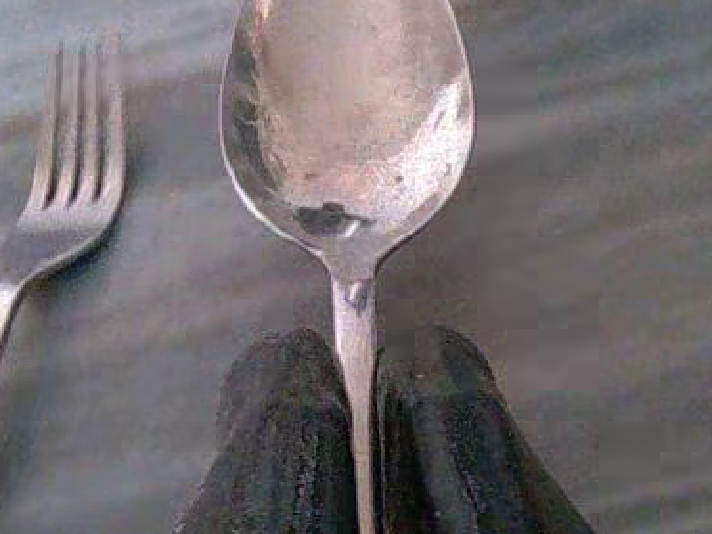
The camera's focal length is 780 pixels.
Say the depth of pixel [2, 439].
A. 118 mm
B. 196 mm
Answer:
A. 118 mm
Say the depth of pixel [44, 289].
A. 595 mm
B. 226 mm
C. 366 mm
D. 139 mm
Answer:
D. 139 mm
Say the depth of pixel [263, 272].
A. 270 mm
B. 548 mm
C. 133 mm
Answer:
C. 133 mm
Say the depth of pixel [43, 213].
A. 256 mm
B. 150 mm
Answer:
B. 150 mm
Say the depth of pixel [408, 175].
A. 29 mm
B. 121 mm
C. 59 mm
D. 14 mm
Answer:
B. 121 mm
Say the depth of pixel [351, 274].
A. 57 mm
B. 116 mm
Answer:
B. 116 mm
